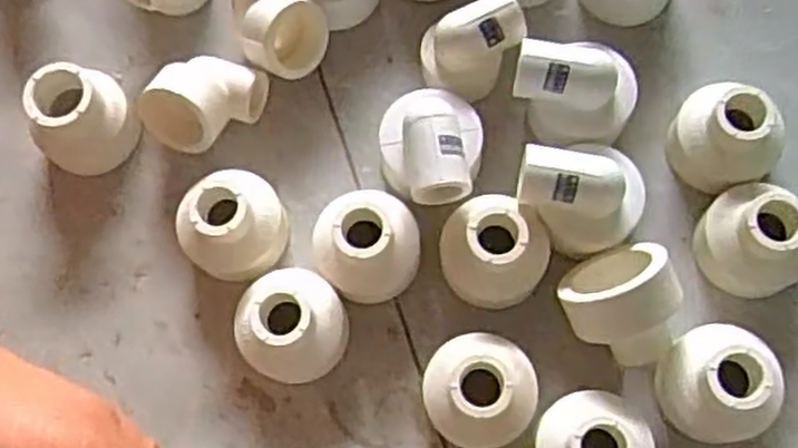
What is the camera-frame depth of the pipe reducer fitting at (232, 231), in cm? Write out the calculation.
Edge pixels: (175, 225), (289, 225)
Real size across the line of sight ≈ 6.7 cm
Apparent size = 289 − 175 = 114 px
Focal length ≈ 840 px
Distance = focal length × real size / apparent size = 840 × 6.7 / 114 = 49.4 cm
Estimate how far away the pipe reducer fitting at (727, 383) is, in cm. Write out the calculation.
Edge pixels: (654, 383), (785, 383)
Real size across the line of sight ≈ 7.2 cm
Apparent size = 785 − 654 = 131 px
Distance = focal length × real size / apparent size = 840 × 7.2 / 131 = 46.2 cm
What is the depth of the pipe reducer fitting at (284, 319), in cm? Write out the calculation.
Edge pixels: (291, 267), (291, 384)
Real size across the line of sight ≈ 6.7 cm
Apparent size = 384 − 267 = 117 px
Distance = focal length × real size / apparent size = 840 × 6.7 / 117 = 48.1 cm
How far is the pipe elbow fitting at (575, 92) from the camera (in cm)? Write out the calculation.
Edge pixels: (512, 92), (638, 92)
Real size across the line of sight ≈ 7.6 cm
Apparent size = 638 − 512 = 126 px
Distance = focal length × real size / apparent size = 840 × 7.6 / 126 = 50.7 cm
